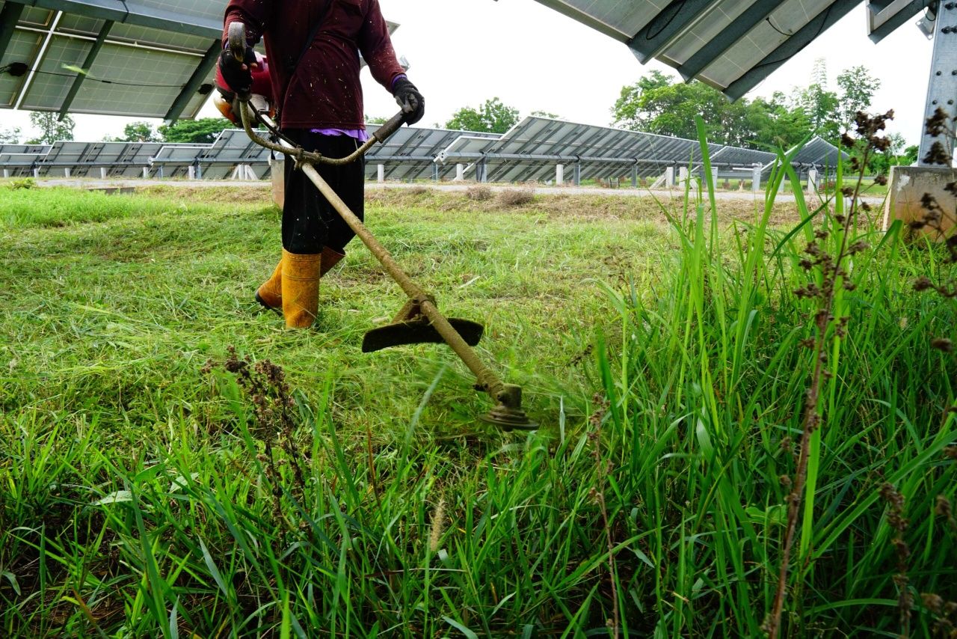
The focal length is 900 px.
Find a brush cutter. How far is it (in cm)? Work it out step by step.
Position in the image: (419, 304)
Edges: (229, 31), (513, 427)
Size in the image = √((513 − 229)² + (427 − 31)²) = 487 px
Actual size ≈ 154.2 cm
Depth = focal length × actual size ÷ size in the image = 900 × 154.2 ÷ 487 = 285.0 cm
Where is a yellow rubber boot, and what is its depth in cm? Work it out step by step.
Position in the image: (300, 289)
Edges: (299, 328), (300, 255)
Size in the image = √((300 − 299)² + (328 − 255)²) = 73 px
Actual size ≈ 31.7 cm
Depth = focal length × actual size ÷ size in the image = 900 × 31.7 ÷ 73 = 390.8 cm
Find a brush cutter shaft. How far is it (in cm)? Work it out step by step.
Position in the image: (410, 289)
Edges: (304, 164), (499, 393)
Size in the image = √((499 − 304)² + (393 − 164)²) = 301 px
Actual size ≈ 92.9 cm
Depth = focal length × actual size ÷ size in the image = 900 × 92.9 ÷ 301 = 277.8 cm
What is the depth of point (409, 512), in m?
2.287
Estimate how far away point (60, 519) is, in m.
2.376
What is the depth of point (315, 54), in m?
3.869
